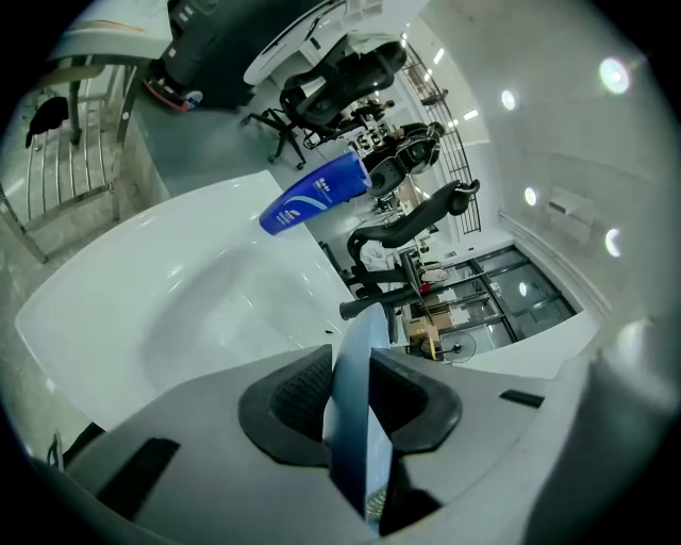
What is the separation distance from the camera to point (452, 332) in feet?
11.118

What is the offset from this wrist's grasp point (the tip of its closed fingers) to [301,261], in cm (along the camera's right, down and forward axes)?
(-9.3, -7.1, 20.0)

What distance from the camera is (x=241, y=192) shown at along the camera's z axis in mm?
215

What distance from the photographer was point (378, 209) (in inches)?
159.21

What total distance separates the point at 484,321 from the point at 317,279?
472.6 cm

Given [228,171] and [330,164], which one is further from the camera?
[228,171]

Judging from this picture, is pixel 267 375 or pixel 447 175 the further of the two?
pixel 447 175

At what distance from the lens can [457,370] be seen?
2.44 inches

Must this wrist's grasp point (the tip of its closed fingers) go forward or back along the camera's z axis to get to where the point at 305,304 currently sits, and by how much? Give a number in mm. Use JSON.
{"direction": "forward", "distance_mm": 211}

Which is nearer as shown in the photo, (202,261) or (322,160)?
(202,261)

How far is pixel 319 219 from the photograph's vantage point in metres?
1.504

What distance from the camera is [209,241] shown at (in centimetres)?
16.5

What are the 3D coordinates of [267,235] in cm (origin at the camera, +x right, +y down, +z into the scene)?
(-13.0, -5.8, 25.2)

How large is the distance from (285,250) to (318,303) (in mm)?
131

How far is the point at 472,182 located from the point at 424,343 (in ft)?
9.981

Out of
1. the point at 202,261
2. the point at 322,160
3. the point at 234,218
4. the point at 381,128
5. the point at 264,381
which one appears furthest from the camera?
the point at 381,128

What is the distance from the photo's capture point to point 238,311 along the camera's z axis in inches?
10.41

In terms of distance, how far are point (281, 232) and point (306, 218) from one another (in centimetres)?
7.4

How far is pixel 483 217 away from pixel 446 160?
2422 mm

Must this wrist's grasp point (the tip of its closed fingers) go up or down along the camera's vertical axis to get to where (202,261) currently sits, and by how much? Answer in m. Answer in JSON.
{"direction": "up", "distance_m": 0.064}

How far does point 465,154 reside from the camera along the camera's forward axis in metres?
3.606

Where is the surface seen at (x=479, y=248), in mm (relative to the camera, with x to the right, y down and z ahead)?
(4502, -731, 4453)

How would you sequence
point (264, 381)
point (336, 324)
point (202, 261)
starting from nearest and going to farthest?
point (264, 381) → point (202, 261) → point (336, 324)

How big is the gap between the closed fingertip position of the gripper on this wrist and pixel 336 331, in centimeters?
27.2

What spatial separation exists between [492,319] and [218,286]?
196.09 inches

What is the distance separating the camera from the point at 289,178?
1213mm

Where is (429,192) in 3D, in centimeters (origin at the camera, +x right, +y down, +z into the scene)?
(281.7, -261.5, 471.0)
